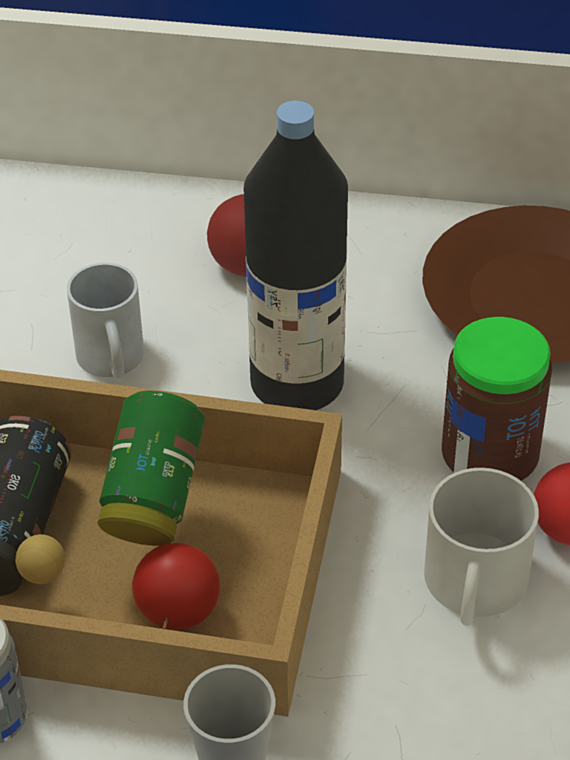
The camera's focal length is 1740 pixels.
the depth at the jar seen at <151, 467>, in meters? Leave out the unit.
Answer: 1.39
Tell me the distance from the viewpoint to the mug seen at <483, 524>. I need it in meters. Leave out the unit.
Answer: 1.48
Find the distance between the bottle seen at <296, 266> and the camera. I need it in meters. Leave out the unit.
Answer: 1.46
